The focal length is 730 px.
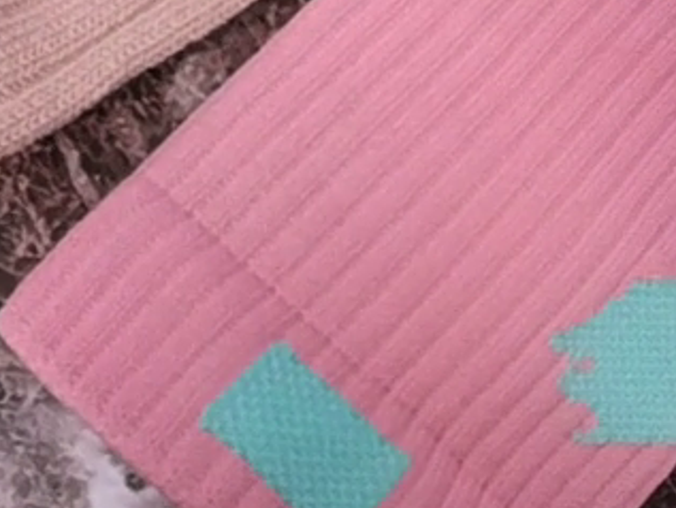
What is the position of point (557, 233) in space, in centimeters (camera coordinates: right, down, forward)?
(2.9, -0.3, 9.3)

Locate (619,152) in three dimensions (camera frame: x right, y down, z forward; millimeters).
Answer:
(38, -14, 95)

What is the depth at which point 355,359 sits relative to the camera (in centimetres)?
8.6

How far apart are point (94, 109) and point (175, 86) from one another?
0.46 inches

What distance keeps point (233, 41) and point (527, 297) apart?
0.174 ft

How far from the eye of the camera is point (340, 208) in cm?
9.0

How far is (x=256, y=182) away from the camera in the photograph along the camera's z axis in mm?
90

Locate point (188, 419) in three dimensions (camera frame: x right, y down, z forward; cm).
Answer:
(-1.7, 1.8, 8.0)

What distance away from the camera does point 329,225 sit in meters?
0.089

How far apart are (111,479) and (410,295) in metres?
0.048

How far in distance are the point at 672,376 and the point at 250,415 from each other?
2.29 inches

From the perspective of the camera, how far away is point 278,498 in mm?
79

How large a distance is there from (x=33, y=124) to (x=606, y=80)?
7.7 centimetres

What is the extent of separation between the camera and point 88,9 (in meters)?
0.090

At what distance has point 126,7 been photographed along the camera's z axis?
0.091m

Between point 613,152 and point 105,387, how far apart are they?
72 mm

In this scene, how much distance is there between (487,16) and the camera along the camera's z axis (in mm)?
96

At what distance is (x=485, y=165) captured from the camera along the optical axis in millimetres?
93
